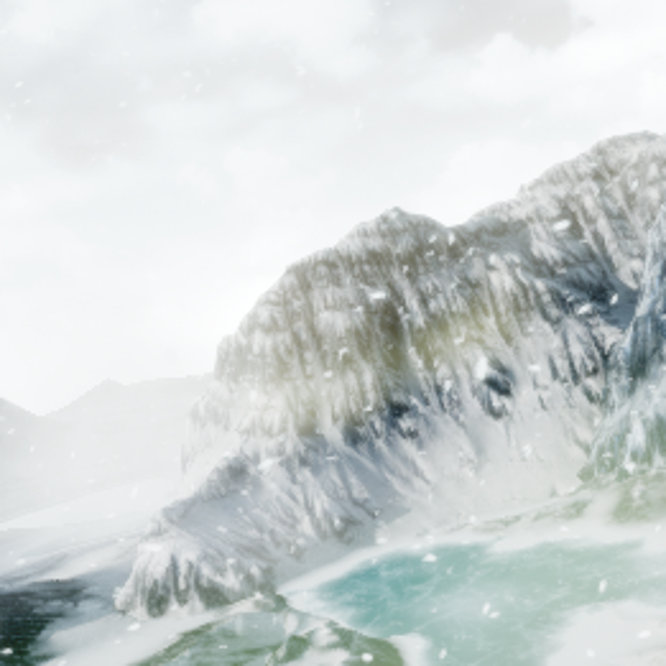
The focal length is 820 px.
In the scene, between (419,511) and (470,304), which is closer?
(419,511)

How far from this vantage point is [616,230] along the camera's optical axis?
17078 millimetres

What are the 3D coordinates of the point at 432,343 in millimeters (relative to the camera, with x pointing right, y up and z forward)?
(1872, -267, 14954)

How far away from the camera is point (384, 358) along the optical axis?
14.7 meters

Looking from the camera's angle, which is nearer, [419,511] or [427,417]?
[419,511]

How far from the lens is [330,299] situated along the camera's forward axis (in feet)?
50.9

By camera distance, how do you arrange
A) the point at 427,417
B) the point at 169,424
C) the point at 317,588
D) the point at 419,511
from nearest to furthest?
the point at 317,588, the point at 419,511, the point at 427,417, the point at 169,424

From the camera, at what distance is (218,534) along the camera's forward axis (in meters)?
11.5

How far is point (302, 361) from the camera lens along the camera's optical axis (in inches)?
582

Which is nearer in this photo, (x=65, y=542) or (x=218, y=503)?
(x=218, y=503)

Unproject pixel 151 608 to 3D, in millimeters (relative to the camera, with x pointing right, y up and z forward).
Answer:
(-2360, -3680, 10587)

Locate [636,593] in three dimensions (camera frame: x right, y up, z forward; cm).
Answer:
(312, -268, 790)

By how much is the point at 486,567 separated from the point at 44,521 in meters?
18.1

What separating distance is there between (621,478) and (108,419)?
122 ft

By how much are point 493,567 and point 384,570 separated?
169 cm

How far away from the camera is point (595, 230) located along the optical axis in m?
17.3

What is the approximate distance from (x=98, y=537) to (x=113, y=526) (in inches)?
33.7

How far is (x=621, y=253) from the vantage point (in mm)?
16623

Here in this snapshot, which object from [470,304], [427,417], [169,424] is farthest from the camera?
[169,424]

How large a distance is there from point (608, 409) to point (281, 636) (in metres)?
6.83

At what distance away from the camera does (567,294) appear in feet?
49.9

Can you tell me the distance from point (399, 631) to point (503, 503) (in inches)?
153

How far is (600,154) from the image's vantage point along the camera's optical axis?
1904 cm
